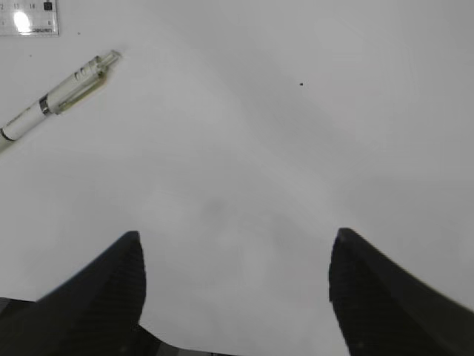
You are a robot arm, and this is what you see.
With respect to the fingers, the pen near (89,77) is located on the left.
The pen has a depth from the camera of 24cm.
